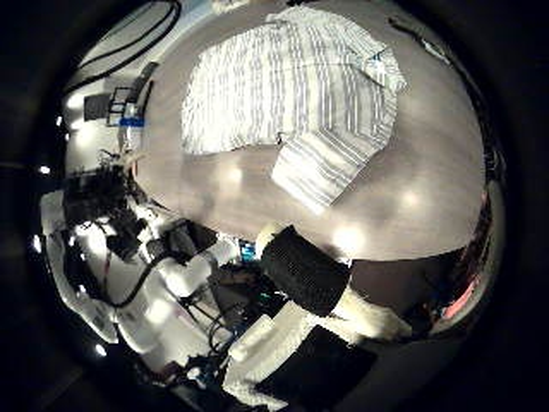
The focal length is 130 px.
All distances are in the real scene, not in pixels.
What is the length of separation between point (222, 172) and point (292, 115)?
0.266 metres

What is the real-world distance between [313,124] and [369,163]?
152mm

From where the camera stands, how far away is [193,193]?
48.4cm

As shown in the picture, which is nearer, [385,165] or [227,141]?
[385,165]

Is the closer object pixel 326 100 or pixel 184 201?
pixel 326 100

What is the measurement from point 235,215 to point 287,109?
1.115 feet

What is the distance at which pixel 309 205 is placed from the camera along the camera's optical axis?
0.308 metres

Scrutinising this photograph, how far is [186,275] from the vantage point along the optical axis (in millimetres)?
359

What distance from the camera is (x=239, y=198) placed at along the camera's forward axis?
0.392 metres

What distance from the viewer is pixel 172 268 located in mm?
360

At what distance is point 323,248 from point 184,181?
1.905 ft

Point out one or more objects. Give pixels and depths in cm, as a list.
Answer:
- shirt (292, 86): 24.4 cm

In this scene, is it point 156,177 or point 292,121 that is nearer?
point 292,121

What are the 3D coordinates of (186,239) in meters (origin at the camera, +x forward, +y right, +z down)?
(1.304, -0.968, 0.425)

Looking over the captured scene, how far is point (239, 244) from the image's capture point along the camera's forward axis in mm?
569

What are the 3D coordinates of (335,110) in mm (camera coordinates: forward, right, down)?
(224, 142, -199)

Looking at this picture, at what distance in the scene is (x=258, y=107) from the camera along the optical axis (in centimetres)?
28.4

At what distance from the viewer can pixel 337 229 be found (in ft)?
0.969
